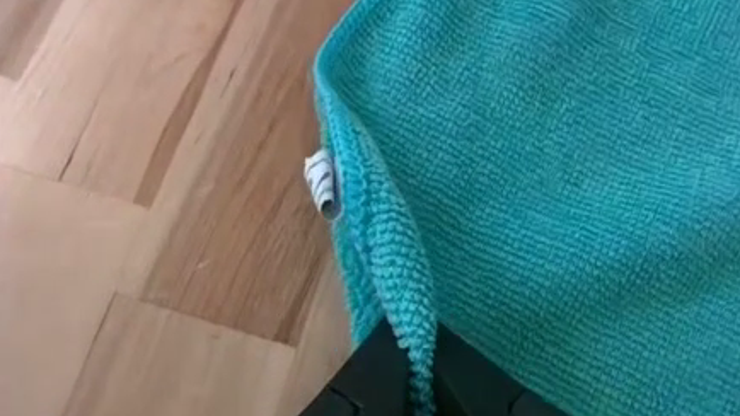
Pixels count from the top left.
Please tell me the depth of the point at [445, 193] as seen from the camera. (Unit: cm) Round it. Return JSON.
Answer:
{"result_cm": 13}
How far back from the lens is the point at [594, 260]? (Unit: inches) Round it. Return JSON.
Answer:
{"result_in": 5}
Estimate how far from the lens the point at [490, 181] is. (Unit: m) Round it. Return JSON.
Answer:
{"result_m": 0.13}
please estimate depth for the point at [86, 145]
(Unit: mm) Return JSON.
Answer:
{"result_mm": 134}
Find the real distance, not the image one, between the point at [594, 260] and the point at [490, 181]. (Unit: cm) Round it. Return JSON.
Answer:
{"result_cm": 3}
